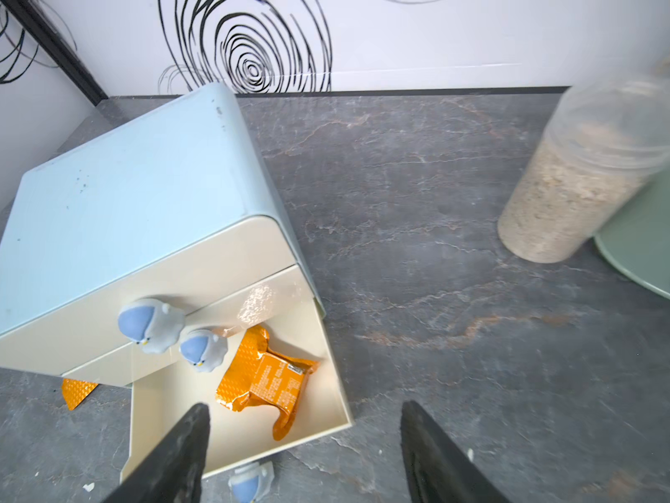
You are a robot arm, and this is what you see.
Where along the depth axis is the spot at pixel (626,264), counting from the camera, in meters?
0.235
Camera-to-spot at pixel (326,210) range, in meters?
0.336
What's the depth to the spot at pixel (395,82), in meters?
0.452
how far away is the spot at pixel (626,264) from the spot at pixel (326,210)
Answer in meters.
0.255
